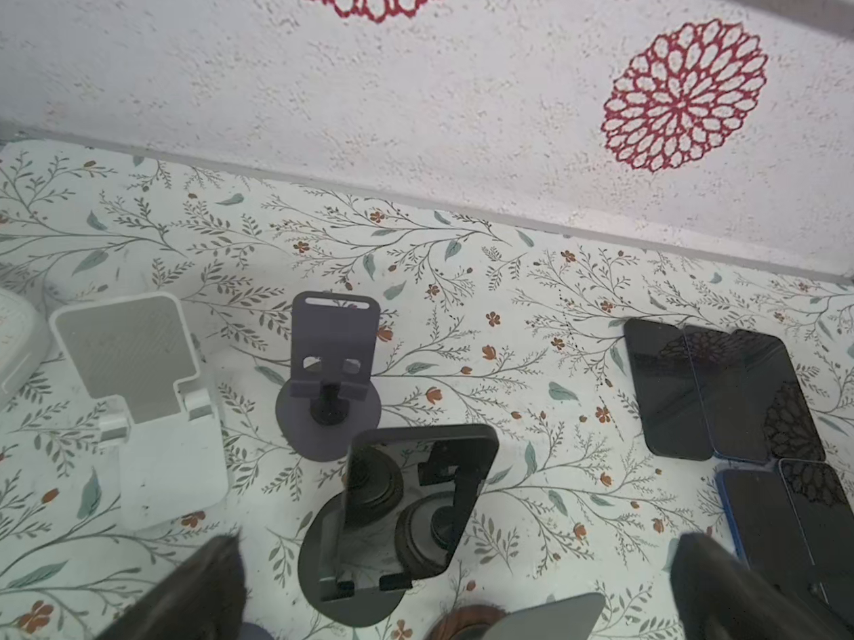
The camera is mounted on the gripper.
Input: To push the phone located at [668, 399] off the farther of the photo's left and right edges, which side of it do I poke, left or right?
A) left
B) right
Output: B)
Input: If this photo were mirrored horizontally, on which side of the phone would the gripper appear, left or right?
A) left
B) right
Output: B)
